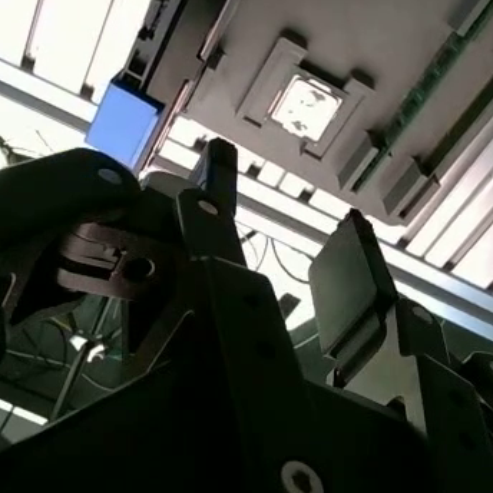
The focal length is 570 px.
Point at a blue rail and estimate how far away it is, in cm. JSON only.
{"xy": [125, 125], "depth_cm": 20.2}
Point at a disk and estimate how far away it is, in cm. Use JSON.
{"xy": [189, 7], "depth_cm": 18.3}
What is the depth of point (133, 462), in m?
0.067
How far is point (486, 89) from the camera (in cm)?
33.1
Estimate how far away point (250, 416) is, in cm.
7.1
